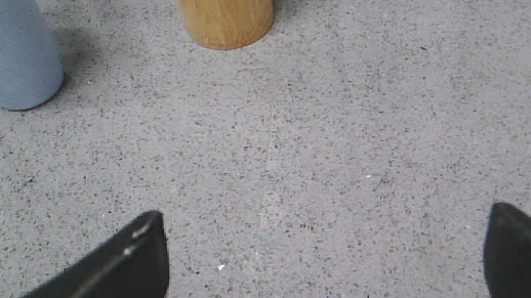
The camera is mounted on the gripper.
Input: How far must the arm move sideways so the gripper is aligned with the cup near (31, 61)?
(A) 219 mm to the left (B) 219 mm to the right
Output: A
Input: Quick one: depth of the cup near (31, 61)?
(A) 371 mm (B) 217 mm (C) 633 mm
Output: A
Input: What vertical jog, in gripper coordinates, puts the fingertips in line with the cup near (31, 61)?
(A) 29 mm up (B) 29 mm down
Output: B
